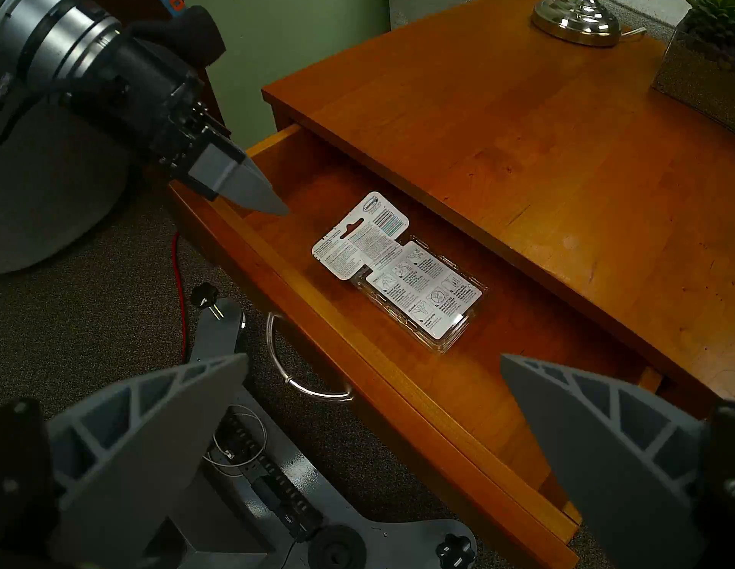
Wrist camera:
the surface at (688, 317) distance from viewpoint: 24.8 centimeters
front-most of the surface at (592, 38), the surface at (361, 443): the surface at (592, 38)
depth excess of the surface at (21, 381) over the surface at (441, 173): 51.2 centimeters
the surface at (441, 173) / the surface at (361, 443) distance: 63.3 centimeters
